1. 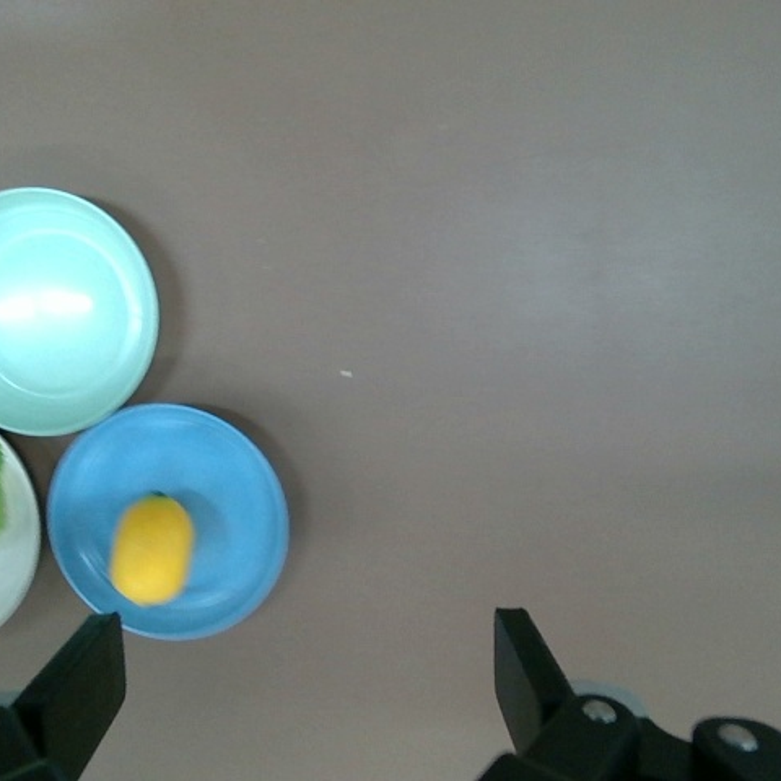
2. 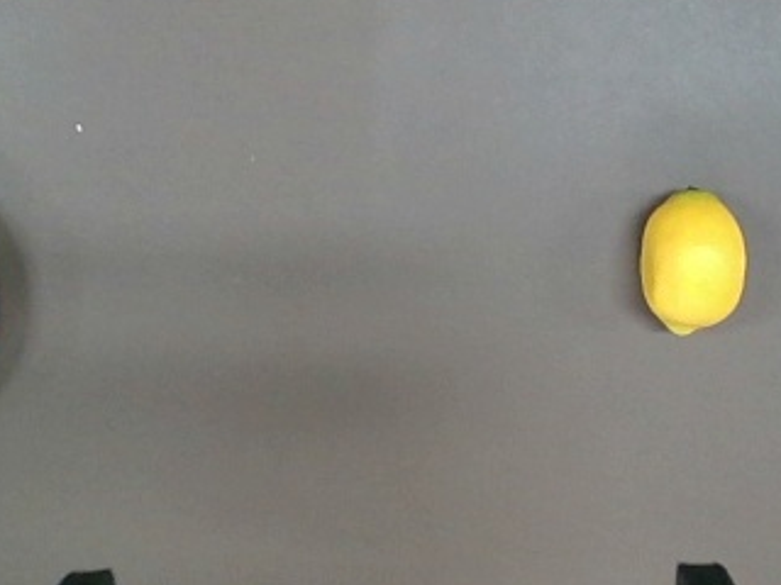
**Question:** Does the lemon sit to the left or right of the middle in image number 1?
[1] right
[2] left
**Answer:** 2

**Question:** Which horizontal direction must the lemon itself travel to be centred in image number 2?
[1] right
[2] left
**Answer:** 2

